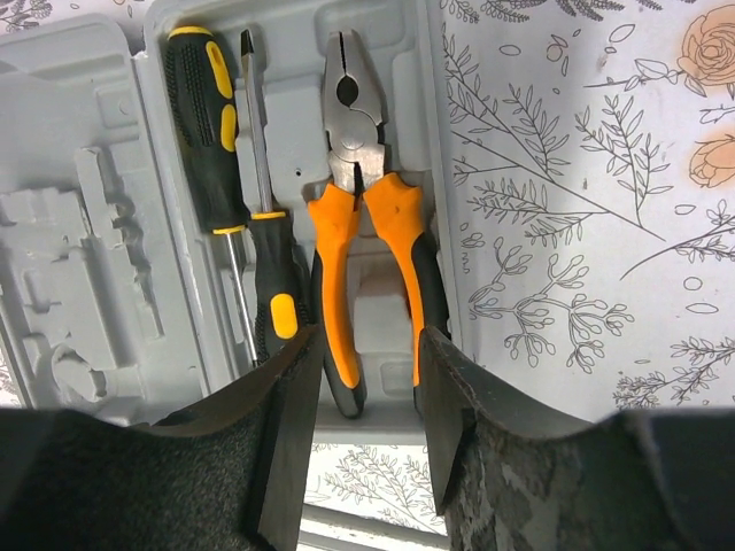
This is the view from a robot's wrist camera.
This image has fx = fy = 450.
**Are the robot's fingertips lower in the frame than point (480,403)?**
No

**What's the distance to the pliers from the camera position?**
17.5 centimetres

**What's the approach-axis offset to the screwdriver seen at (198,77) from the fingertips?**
9.7 centimetres

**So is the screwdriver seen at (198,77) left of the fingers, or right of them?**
Left

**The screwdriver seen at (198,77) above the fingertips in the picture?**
Yes

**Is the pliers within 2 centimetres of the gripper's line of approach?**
No

